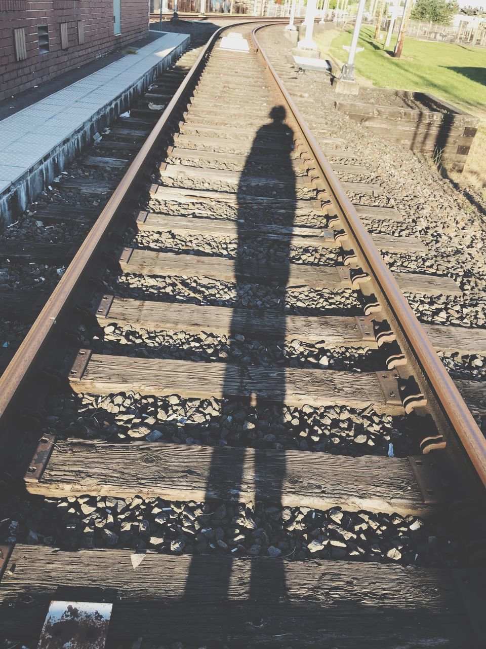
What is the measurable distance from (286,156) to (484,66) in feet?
107

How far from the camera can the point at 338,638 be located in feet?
5.25

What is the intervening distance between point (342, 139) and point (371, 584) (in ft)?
22.6

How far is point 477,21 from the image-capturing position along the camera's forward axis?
245 ft

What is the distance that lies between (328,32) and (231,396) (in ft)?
162

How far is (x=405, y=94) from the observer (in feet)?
38.7

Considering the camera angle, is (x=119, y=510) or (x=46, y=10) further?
(x=46, y=10)

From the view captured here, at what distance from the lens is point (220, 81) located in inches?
424

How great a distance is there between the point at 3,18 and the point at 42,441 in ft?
23.4

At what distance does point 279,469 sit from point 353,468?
0.31 meters

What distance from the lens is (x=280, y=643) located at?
1.57 metres

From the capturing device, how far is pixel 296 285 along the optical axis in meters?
3.57

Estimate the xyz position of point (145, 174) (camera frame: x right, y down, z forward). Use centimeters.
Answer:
(-93, -143, 496)

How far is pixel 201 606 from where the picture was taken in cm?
163

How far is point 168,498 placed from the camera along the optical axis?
1995mm

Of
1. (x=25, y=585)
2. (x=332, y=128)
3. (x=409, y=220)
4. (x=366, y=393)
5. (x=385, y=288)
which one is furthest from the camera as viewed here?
(x=332, y=128)

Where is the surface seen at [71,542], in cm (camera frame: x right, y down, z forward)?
(-61, 77, 183)

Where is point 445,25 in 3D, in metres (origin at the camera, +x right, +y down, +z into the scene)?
(28.93, -42.66, 74.00)

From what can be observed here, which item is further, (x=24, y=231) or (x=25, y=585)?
(x=24, y=231)

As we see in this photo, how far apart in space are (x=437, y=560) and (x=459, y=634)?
0.91ft

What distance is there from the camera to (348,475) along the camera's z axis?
6.96 feet

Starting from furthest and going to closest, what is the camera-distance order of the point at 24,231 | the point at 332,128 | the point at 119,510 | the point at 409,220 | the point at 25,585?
the point at 332,128 > the point at 409,220 > the point at 24,231 > the point at 119,510 > the point at 25,585

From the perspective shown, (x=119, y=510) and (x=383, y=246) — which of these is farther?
(x=383, y=246)
